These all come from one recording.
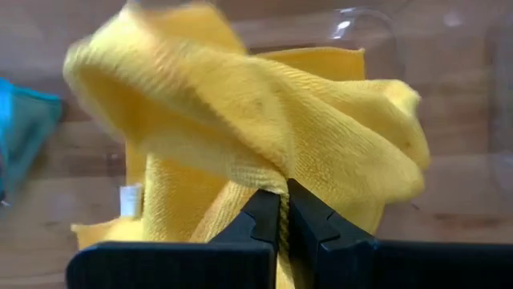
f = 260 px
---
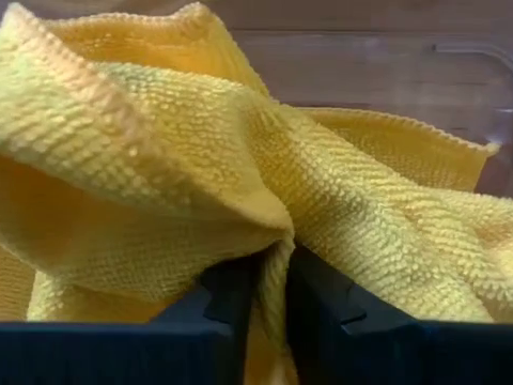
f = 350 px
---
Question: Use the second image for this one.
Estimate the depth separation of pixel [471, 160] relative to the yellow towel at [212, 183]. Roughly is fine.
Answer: 4 cm

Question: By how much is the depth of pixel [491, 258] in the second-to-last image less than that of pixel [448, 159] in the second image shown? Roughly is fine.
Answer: 7 cm

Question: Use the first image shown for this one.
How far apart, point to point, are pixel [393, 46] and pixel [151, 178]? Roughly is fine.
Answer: 18 cm

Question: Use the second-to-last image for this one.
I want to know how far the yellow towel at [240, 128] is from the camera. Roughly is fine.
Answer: 10 cm

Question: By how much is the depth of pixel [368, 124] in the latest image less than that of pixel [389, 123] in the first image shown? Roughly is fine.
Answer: 4 cm

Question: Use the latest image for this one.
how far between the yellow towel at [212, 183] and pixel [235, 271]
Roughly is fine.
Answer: 2 cm

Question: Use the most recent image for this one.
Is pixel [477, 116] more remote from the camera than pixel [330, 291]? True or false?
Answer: True

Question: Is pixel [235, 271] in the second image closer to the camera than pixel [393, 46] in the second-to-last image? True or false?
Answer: True

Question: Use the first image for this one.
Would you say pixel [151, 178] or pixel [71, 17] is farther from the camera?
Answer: Pixel [71, 17]

